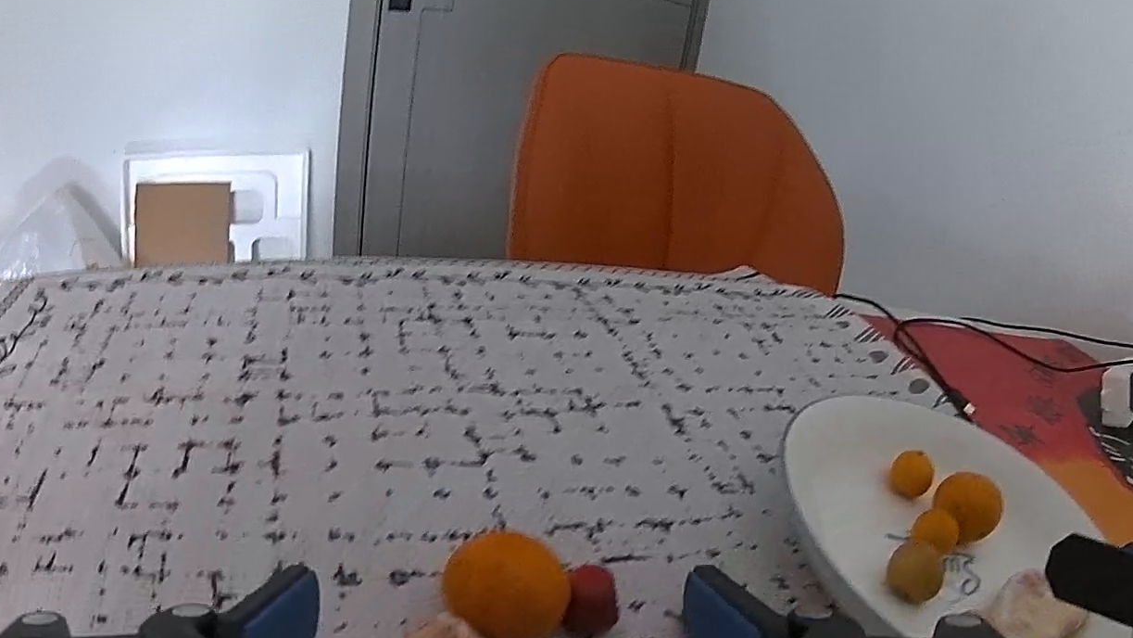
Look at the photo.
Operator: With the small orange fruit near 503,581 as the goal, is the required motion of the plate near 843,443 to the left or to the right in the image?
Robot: left
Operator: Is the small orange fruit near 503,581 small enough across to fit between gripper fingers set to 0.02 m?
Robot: nope
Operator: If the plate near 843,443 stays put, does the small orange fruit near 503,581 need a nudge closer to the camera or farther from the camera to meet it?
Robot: farther
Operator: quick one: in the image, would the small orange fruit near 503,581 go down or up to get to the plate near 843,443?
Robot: up
